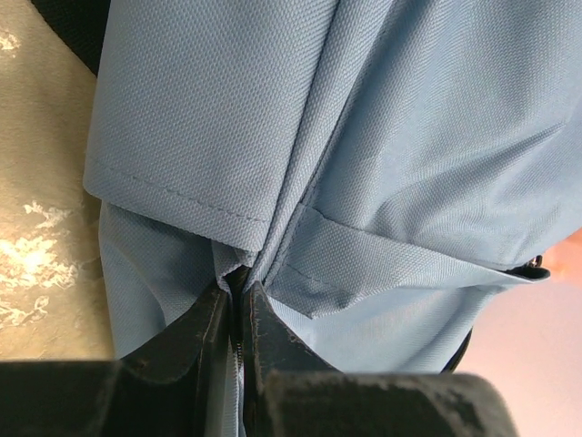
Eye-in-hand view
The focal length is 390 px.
Depth to the spot at pixel (97, 111), please. Tell me briefly.
The depth is 10.9 cm.
Pick the farther one: the spot at pixel (10, 151) or the spot at pixel (159, 41). Tell me briefly.
The spot at pixel (10, 151) lies farther out.
Need depth of the spot at pixel (502, 174) from the camera. Tell me briefly.
17.3 cm from the camera.
Estimate depth: the spot at pixel (261, 46). Tell me briefly.
Looks like 10.3 cm.
nearer the camera? the spot at pixel (416, 218) or the spot at pixel (161, 147)
Tell me briefly.
The spot at pixel (161, 147) is closer.
Straight-line distance, the spot at pixel (416, 218) to the spot at pixel (502, 174)? Tell me briefly.
Best guess: 4.3 cm.
